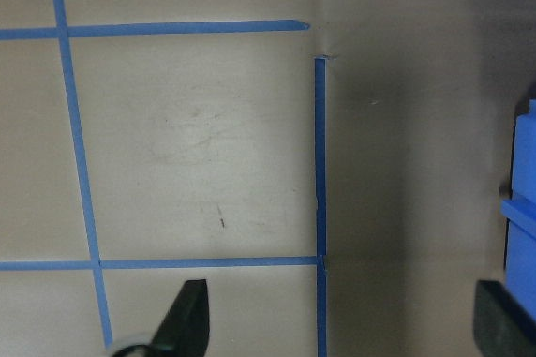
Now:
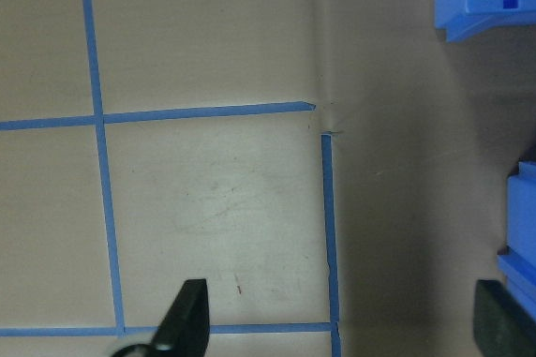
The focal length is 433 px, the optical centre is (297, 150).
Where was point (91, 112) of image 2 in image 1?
[53, 24]
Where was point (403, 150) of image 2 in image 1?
[402, 78]
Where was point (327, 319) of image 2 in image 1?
[313, 253]
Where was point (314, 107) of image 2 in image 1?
[308, 26]
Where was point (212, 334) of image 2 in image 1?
[193, 268]
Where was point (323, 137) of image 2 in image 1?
[317, 61]
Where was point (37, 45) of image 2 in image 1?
out of view
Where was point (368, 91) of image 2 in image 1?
[369, 10]
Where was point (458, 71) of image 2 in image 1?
out of view
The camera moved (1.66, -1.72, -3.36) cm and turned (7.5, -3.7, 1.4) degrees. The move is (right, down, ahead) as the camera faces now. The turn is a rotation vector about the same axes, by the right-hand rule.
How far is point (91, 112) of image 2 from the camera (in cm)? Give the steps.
Same point in image 1: (53, 24)
Lens distortion: small
With the camera's turn undone = (53, 24) rotated by (-7.5, 3.7, -1.4) degrees = (92, 92)
Disparity in y = 92 - 112 = -20 px
Pixels from centre = 92 - 150 = -58 px
Depth = (focal length · move down - pixels from centre · move ahead) / disparity = (433 · (-1.72) - (-58) · (-3.36)) / (-20) = (-744.76 - 194.88) / (-20) = -939.64 / (-20) = 47.0 cm
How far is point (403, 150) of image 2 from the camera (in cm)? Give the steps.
Same point in image 1: (402, 78)
Lens distortion: small
With the camera's turn undone = (402, 78) rotated by (-7.5, 3.7, -1.4) degrees = (429, 132)
Disparity in x = 429 - 403 = 26 px
Pixels from centre = 429 - 297 = 132 px
Depth = (focal length · move right - pixels from centre · move ahead) / disparity = (433 · 1.66 - 132 · (-3.36)) / 26 = (718.78 - (-443.52)) / 26 = 1162.3 / 26 = 44.7 cm
